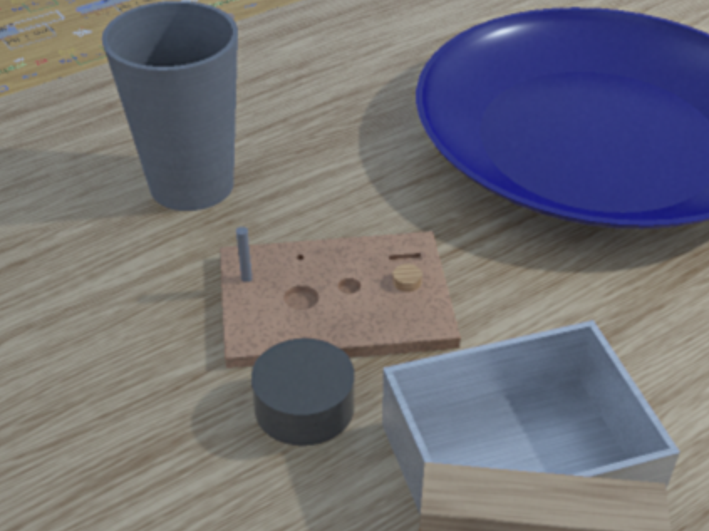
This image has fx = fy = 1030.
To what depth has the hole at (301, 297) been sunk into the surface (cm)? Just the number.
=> 0.5
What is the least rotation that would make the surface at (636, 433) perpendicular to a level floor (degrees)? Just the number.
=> 0
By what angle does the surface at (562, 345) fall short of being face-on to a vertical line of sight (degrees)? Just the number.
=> 90
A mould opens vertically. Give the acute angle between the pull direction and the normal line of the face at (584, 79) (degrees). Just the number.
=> 1
